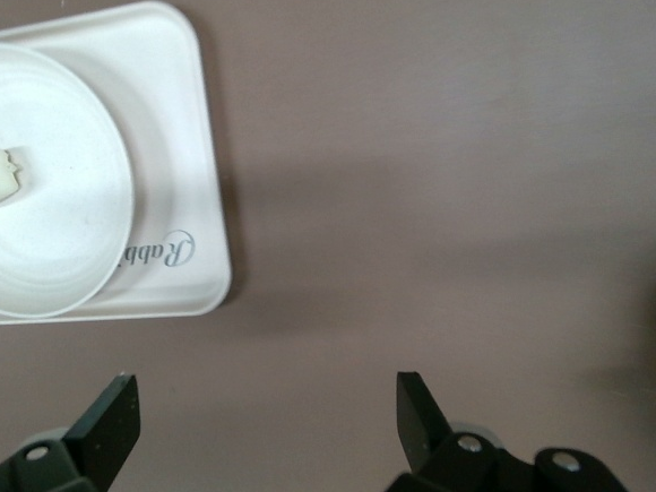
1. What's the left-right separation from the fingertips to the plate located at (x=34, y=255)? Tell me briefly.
Just about 19.9 centimetres to the left.
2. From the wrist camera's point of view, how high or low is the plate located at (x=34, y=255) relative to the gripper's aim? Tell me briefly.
Just 1.1 centimetres up.
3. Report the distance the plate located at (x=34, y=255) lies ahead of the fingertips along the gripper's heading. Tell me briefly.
That'd be 19.2 centimetres.
